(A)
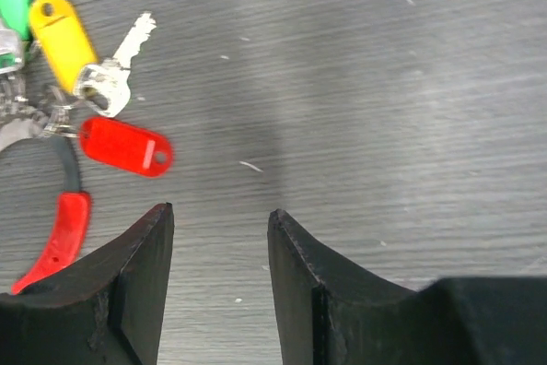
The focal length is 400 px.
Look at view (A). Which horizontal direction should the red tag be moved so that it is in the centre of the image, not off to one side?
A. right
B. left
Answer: A
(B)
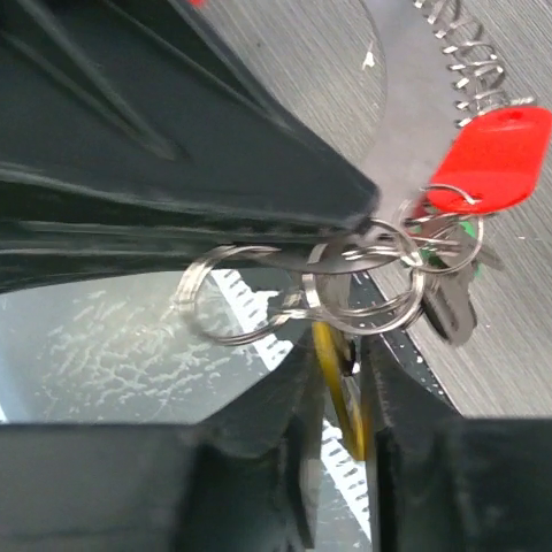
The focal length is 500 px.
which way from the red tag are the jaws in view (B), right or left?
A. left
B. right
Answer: A
